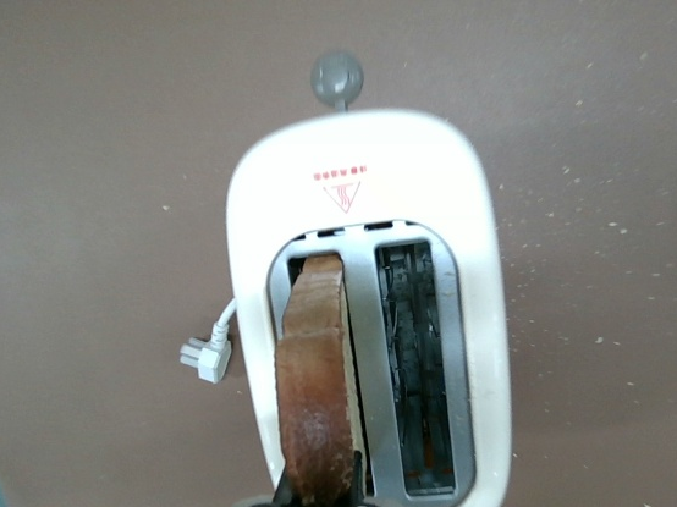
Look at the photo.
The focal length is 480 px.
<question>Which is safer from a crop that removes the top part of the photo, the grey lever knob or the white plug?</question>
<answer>The white plug.</answer>
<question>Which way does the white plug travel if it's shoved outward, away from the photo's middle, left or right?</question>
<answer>Left.</answer>
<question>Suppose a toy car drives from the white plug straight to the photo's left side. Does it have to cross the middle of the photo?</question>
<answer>No.</answer>
